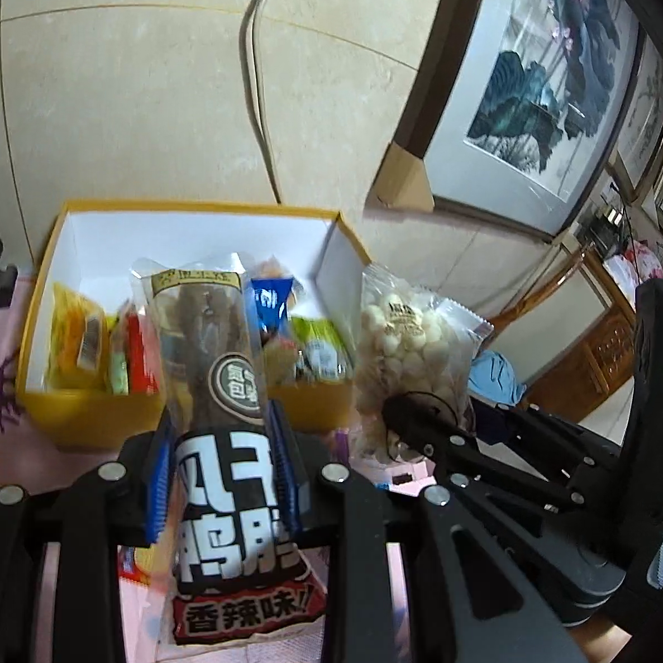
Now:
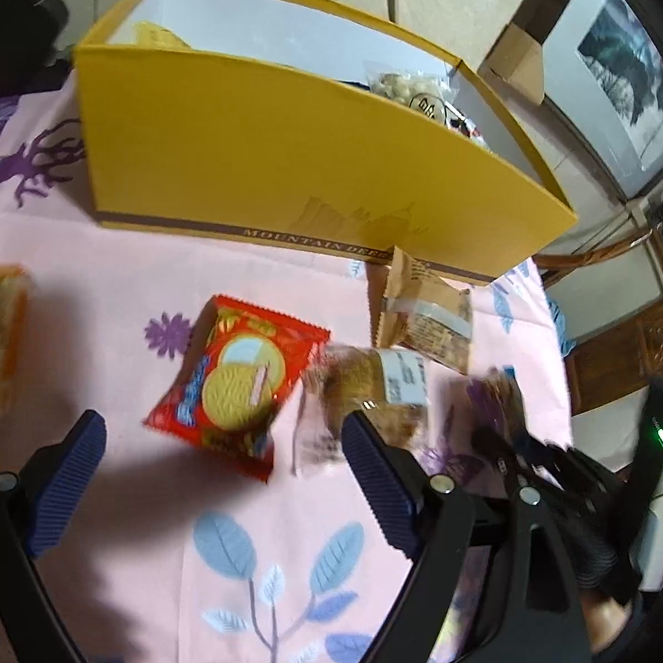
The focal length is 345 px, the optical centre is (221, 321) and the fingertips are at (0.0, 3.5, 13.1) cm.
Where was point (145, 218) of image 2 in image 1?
[91, 447]
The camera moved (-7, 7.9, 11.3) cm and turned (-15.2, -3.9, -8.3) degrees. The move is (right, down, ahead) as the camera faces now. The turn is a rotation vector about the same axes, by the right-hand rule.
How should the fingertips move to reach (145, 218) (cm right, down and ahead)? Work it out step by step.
Match in image 1: (91, 447)
Lens distortion: too large to triangulate
Estimated depth ≈ 19.1 cm
Right of the camera ≈ -4.4 cm
Down from the camera ≈ -6.0 cm
Offset = (right, down, depth) − fingertips = (-4.4, -6.0, 19.1) − (0.0, 3.5, 13.1) = (-4.4, -9.5, 6.0) cm
Between the fingers? no
